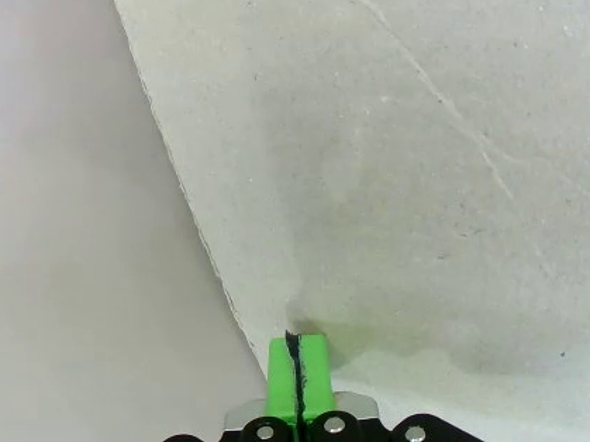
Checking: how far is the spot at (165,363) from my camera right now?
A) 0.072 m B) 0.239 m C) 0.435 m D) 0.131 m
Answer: B
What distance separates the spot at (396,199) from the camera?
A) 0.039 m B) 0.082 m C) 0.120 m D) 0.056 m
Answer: C
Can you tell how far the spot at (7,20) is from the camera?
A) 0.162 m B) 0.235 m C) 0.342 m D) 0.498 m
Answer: A
